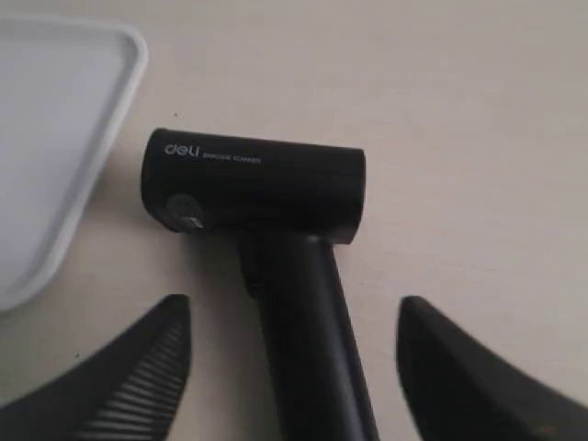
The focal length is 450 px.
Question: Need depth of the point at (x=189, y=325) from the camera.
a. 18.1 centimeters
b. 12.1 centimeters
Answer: b. 12.1 centimeters

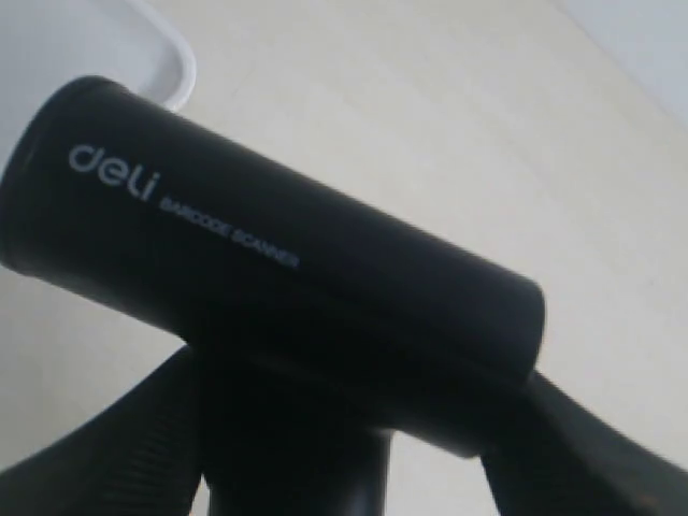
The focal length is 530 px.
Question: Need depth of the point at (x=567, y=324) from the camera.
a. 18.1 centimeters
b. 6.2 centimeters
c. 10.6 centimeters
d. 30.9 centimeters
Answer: d. 30.9 centimeters

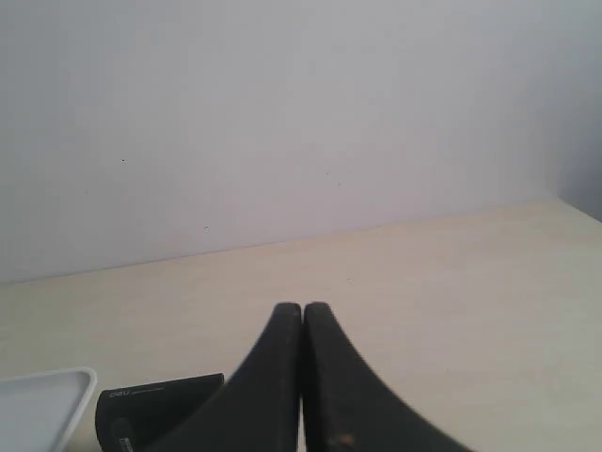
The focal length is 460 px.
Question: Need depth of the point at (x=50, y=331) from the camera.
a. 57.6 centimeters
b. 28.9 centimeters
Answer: a. 57.6 centimeters

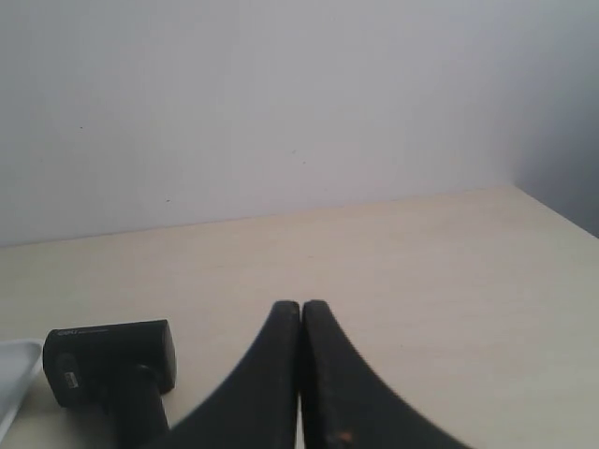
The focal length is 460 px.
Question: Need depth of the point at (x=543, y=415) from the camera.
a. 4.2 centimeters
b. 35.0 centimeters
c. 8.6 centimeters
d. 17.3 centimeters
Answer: b. 35.0 centimeters

